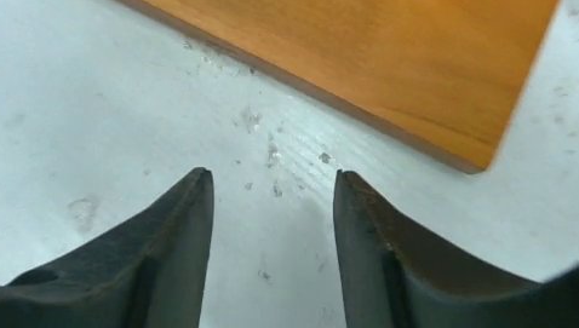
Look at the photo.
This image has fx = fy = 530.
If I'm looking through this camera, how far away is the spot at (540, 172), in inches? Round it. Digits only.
8
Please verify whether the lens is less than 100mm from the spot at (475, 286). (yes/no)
Yes.
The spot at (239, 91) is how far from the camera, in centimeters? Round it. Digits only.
21
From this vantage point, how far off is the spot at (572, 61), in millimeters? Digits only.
214
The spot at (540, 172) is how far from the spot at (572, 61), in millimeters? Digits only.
49
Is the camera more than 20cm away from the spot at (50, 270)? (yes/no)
No.
